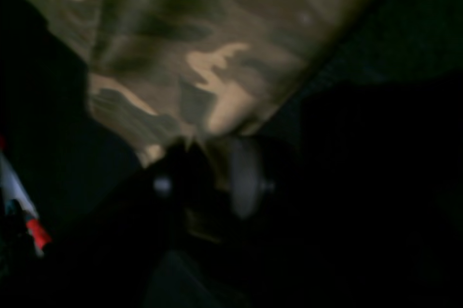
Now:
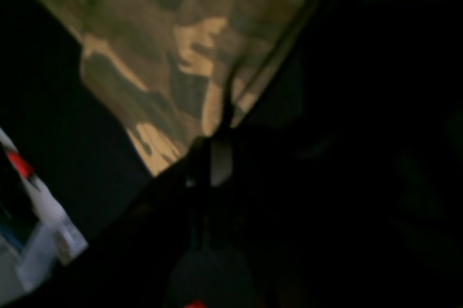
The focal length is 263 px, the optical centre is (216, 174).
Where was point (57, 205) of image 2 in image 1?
hidden
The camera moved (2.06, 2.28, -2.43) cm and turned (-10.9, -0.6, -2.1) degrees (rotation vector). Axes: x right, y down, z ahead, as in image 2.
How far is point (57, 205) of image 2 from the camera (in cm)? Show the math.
In image 1: hidden, so can't triangulate
Depth ≈ 43.2 cm
